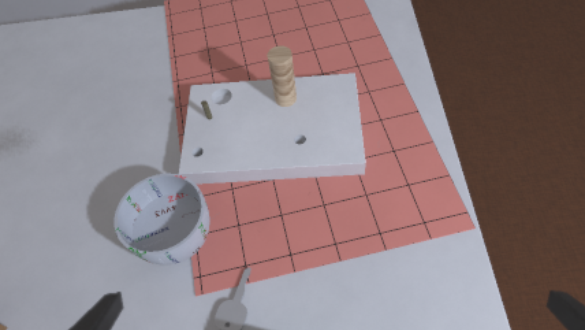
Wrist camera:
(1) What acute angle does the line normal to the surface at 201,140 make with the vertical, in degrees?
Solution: 1°
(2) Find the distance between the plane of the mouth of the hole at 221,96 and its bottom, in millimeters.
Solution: 9 millimeters
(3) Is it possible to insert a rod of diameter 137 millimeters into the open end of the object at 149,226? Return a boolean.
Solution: False
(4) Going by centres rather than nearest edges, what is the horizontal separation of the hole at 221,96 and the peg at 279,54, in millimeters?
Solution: 64 millimeters
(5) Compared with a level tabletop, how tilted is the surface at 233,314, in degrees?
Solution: 0°
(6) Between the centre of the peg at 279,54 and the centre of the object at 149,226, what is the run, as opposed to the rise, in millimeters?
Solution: 160 millimeters
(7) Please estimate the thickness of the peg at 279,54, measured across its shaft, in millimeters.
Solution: 21 millimeters
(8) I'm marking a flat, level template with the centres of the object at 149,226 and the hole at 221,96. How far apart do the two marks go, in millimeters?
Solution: 138 millimeters
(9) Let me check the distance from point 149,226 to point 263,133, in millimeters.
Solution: 128 millimeters
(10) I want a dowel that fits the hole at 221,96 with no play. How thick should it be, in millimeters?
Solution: 21 millimeters
